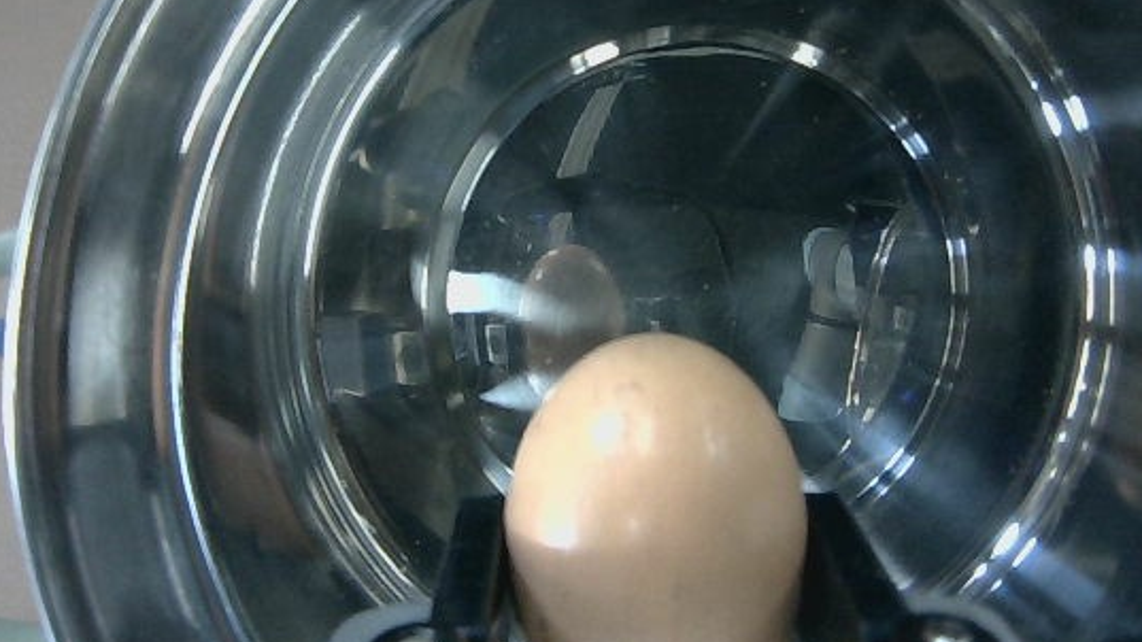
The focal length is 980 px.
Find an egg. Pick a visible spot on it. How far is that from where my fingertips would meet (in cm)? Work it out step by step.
Where the fingertips would meet: pixel (647, 552), depth ≈ 16.0 cm
Egg: pixel (653, 504), depth ≈ 13.0 cm
Ahead = object depth - fingertip depth = 13.0 - 16.0 = -3.0 cm
Right of the fingertips ≈ -0.1 cm
Down from the fingertips ≈ -1.7 cm
Straight-line distance = √(ahead² + right² + down²) = √((-3.0)² + (-0.1)² + (-1.7)²) = 3.4 cm
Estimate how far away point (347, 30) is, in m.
0.185
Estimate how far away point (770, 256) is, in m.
0.244
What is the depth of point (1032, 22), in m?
0.220
